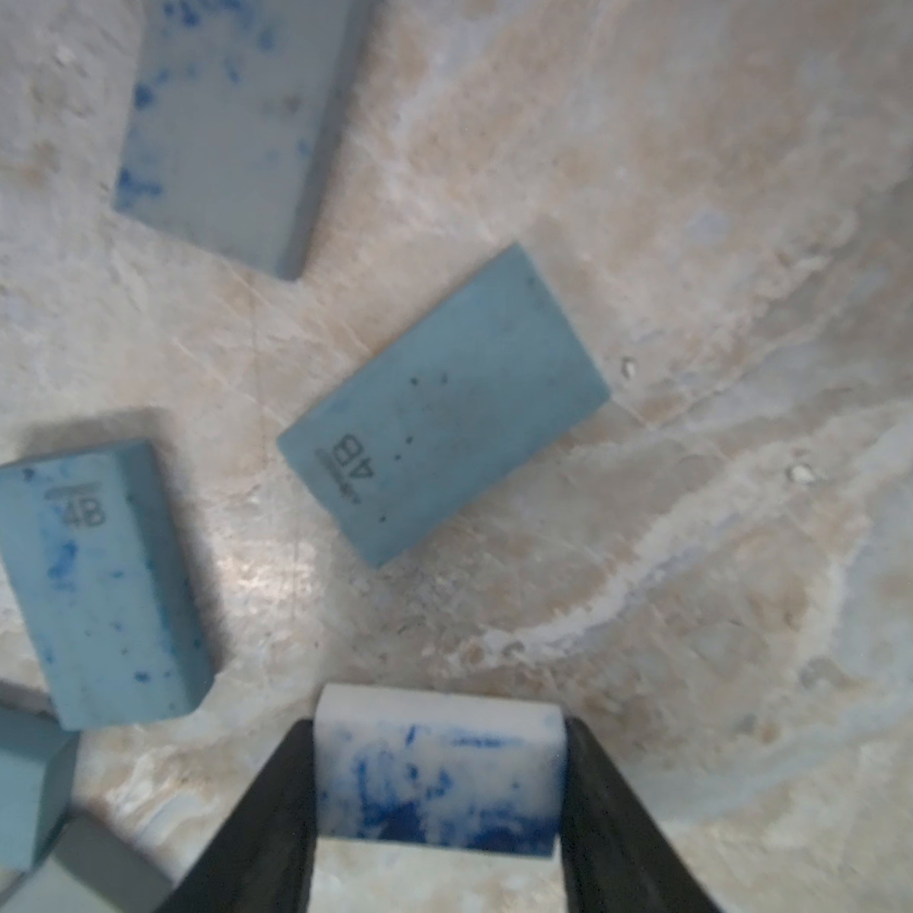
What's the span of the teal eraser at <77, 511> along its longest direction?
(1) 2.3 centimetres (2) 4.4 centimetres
2
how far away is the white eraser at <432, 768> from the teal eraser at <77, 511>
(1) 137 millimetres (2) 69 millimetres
2
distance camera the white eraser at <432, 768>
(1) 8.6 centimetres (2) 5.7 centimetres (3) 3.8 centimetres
1
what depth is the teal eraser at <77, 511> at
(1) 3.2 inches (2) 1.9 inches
1
